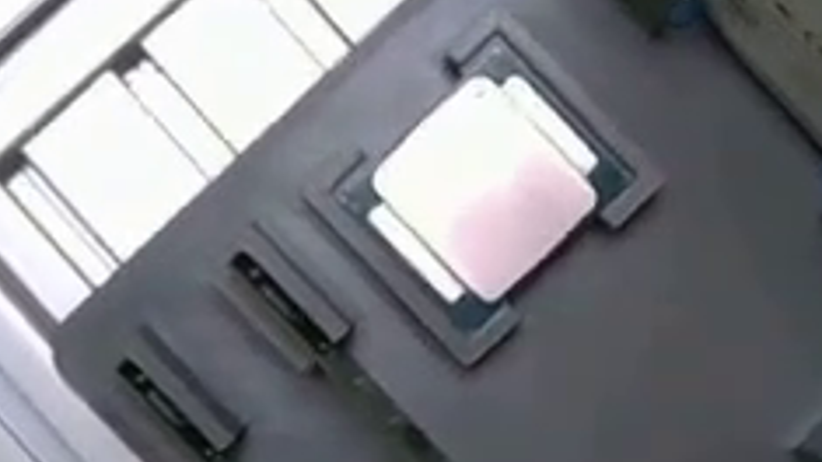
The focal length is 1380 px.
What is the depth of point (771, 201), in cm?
33.6
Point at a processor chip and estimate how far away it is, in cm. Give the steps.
Pixel: (484, 183)
Opposite edges: (420, 125), (549, 253)
Apparent size = √((549 - 420)² + (253 - 125)²) = 182 px
Real size ≈ 4.2 cm
Distance from the camera = focal length × real size / apparent size = 1380 × 4.2 / 182 = 31.8 cm
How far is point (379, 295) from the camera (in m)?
0.335
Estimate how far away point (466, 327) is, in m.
0.325
